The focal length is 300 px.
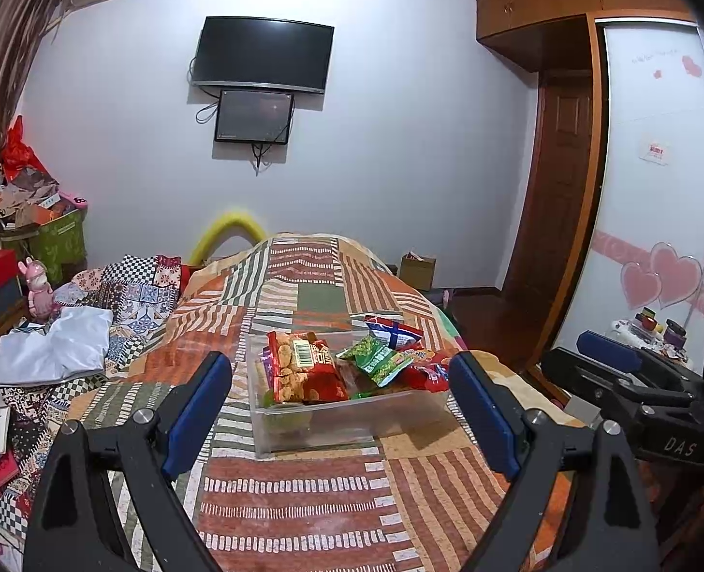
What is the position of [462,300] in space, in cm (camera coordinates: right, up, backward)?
(91.1, -12.0, -232.5)

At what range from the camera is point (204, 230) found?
1.528m

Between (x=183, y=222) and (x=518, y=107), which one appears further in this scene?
(x=518, y=107)

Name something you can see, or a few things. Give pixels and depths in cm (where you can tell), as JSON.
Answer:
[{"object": "pink toy", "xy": [41, 291]}, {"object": "clear plastic bin", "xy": [355, 421]}, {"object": "wardrobe", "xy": [655, 180]}, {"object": "patchwork bedspread", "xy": [341, 518], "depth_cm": 21.9}, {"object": "green packet", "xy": [382, 361], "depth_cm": 34.1}]

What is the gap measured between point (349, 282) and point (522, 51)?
7.232ft

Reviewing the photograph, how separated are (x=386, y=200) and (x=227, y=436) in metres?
1.705

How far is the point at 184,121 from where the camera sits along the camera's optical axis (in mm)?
1228

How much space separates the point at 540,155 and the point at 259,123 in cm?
206.3

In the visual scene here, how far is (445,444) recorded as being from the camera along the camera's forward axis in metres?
0.329

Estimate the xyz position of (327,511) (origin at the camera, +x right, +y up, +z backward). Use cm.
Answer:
(-2.1, -21.9, -22.6)

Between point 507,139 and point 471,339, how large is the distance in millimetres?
1551

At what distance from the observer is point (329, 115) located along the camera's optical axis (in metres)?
1.470

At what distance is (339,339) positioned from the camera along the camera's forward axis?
452 millimetres

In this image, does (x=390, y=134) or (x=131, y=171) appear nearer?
(x=131, y=171)

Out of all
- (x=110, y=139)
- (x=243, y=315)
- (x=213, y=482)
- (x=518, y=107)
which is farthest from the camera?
(x=518, y=107)

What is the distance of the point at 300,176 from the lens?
1.580 m

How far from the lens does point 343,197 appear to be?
1.713 m

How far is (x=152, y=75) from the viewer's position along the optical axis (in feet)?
3.382
